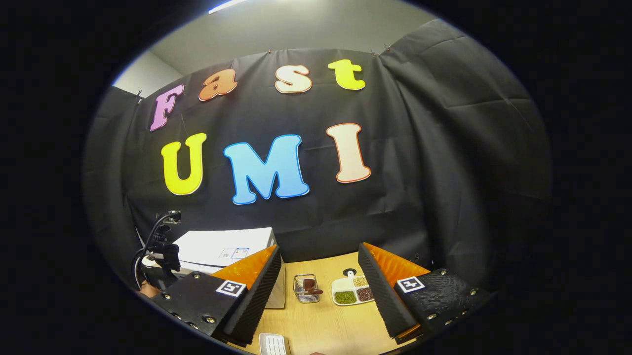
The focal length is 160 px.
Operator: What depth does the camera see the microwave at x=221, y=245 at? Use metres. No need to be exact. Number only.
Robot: 0.41
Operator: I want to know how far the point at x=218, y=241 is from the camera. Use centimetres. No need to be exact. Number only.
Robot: 43
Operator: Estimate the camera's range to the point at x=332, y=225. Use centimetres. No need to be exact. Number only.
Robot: 69
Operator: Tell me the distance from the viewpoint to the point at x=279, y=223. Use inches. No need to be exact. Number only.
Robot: 26
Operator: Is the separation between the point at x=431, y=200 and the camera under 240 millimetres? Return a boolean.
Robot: False
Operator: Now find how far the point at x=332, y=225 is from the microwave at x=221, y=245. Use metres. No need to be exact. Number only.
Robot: 0.47
